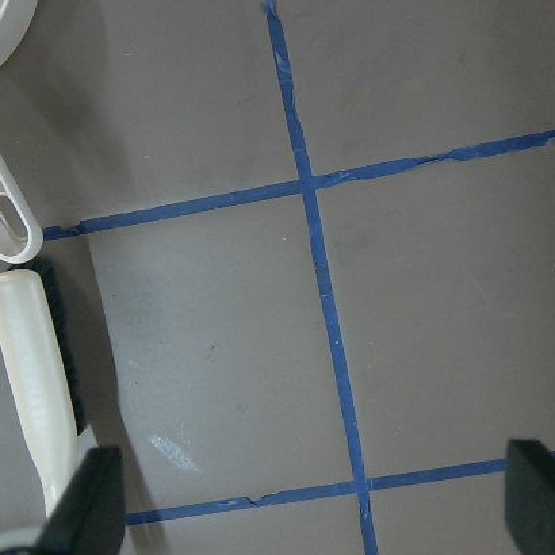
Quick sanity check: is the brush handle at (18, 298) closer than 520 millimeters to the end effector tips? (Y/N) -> Y
